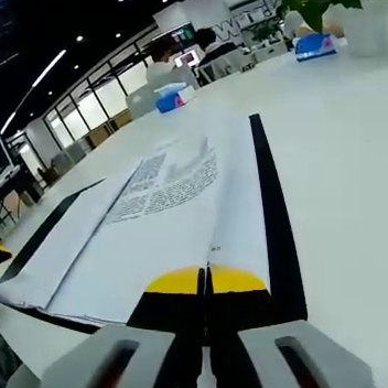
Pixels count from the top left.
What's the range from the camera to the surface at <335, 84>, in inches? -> 11.1 inches
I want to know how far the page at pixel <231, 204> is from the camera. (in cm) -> 17.6 centimetres
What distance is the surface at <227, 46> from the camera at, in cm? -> 185.1 centimetres
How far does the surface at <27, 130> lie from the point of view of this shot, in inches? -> 192.3 inches
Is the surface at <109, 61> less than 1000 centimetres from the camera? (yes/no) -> yes
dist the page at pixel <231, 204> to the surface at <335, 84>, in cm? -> 27.8 centimetres
